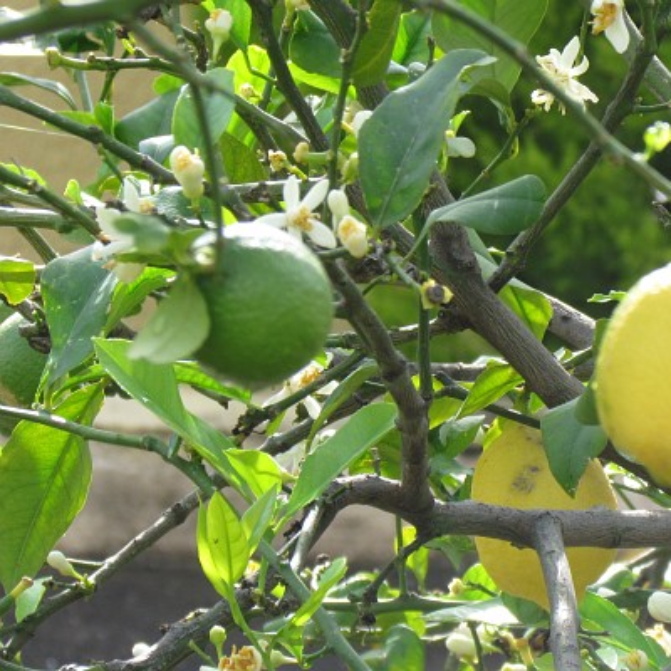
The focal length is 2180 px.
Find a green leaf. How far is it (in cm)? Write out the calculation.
Location: (410, 138)
Edges: (371, 220), (457, 51)
Size in the image = √((457 - 371)² + (220 - 51)²) = 190 px
Real size ≈ 7.5 cm
Depth = focal length × real size / size in the image = 2180 × 7.5 / 190 = 86.1 cm
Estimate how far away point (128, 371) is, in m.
0.926
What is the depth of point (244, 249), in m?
0.711
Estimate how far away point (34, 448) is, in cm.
107.0
